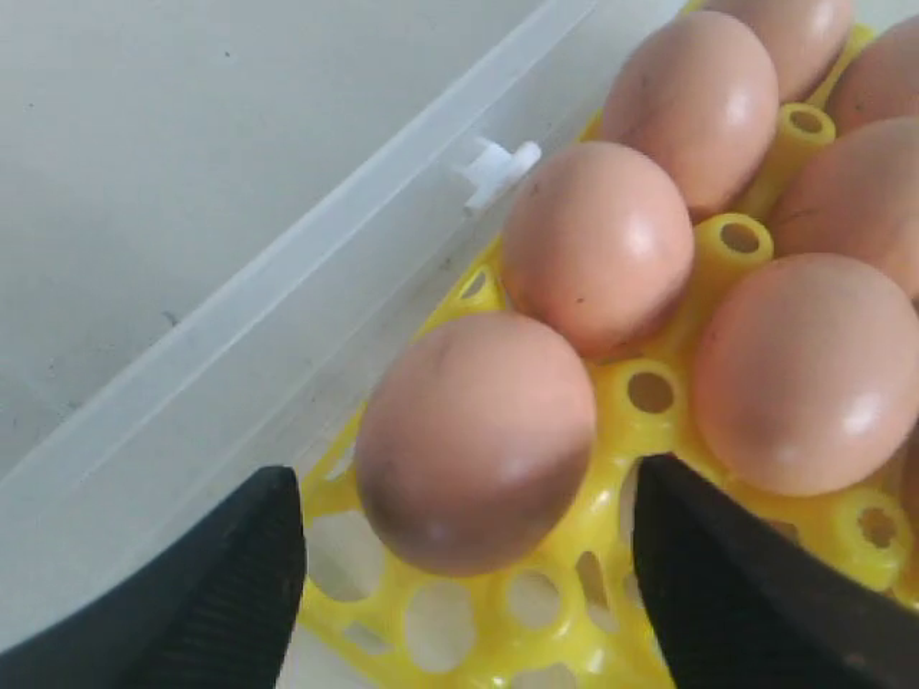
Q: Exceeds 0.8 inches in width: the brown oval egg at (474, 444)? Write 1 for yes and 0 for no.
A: 1
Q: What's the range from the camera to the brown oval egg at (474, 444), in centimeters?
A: 12 centimeters
